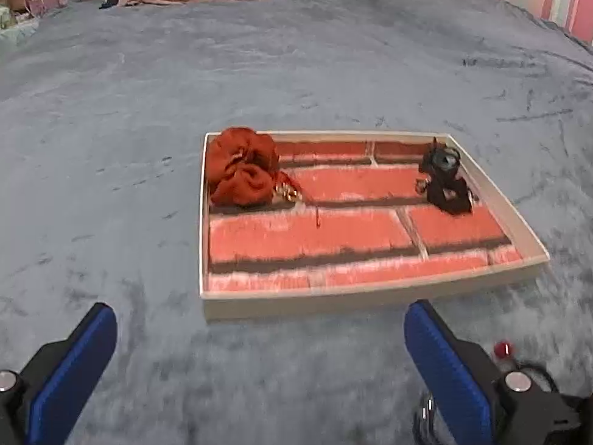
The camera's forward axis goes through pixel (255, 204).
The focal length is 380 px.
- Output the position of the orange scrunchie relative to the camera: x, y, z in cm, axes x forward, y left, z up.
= (37.6, 1.6, 2.2)
